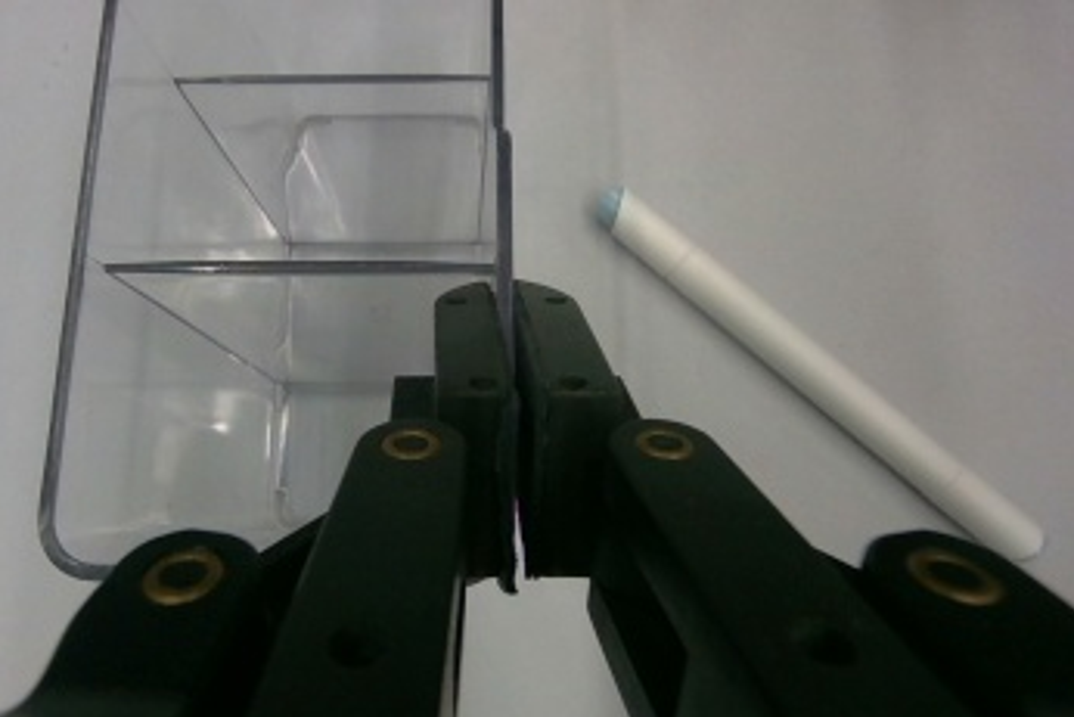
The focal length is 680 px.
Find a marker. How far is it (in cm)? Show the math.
Pixel: (948, 485)
Opposite edges: (600, 200), (1035, 555)
Span in pixels = sqrt((1035 - 600)^2 + (555 - 200)^2) = 561 px
Physical span ≈ 15.3 cm
Distance = focal length * physical span / span in pixels = 680 * 15.3 / 561 = 18.5 cm
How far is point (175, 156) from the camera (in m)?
0.208
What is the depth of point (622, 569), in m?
0.078
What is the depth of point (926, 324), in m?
0.195
